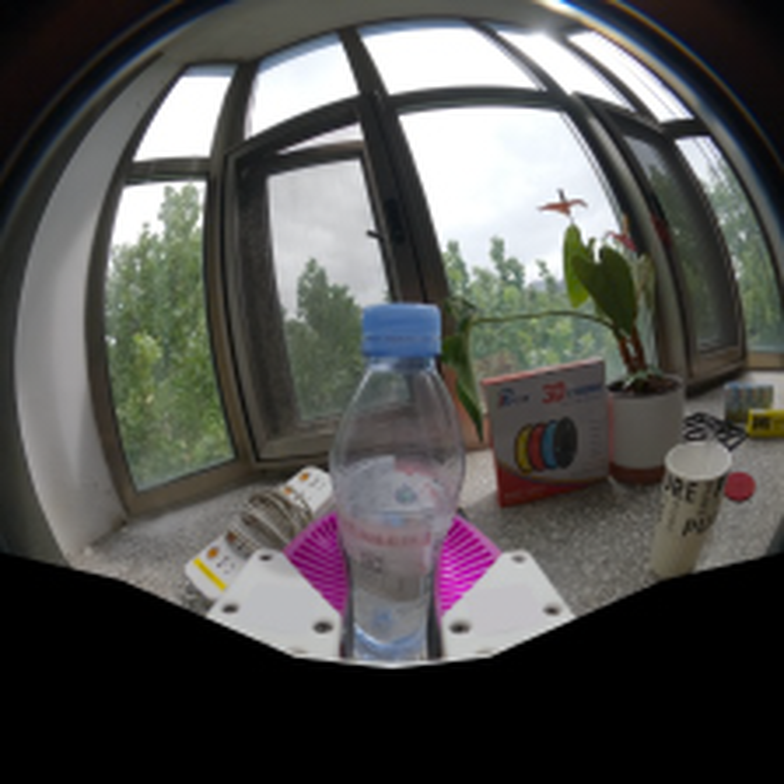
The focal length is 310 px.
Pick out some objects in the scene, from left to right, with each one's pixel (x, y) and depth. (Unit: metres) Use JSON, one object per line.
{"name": "white power strip", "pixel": [309, 491], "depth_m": 0.471}
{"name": "3D filament box", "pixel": [551, 428], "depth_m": 0.427}
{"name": "potted plant", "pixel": [607, 281], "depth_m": 0.344}

